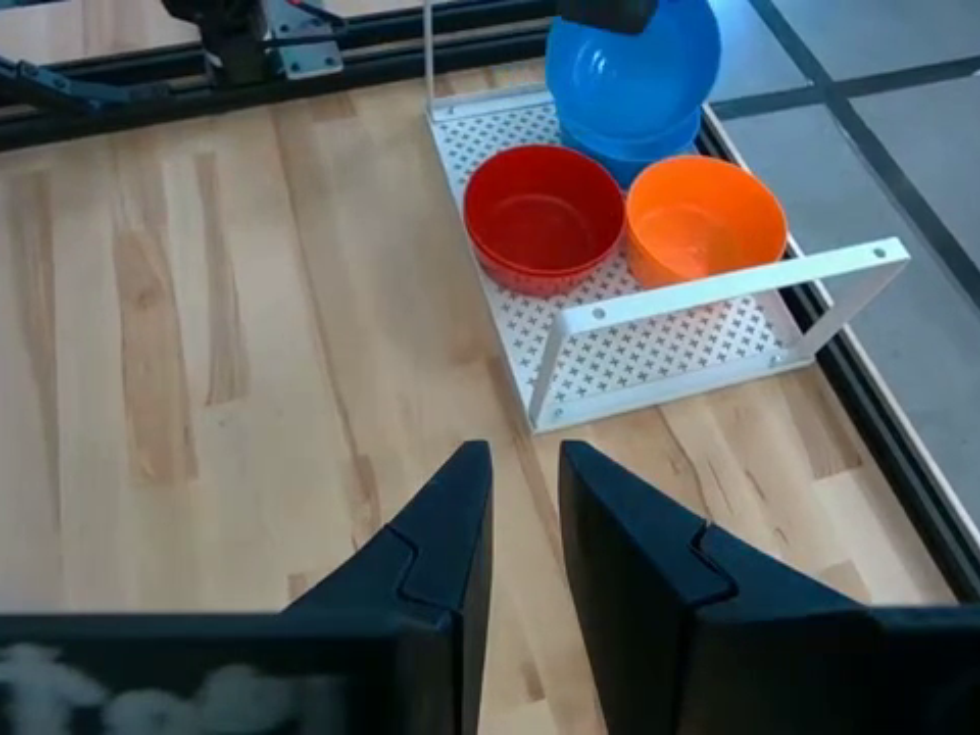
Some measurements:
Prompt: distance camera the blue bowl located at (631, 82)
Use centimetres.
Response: 53 cm

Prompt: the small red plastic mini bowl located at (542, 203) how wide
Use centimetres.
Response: 11 cm

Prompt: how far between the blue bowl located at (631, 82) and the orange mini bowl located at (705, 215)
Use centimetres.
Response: 12 cm

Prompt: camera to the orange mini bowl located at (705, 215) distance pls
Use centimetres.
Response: 53 cm

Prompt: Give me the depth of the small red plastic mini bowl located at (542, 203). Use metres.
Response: 0.54 m

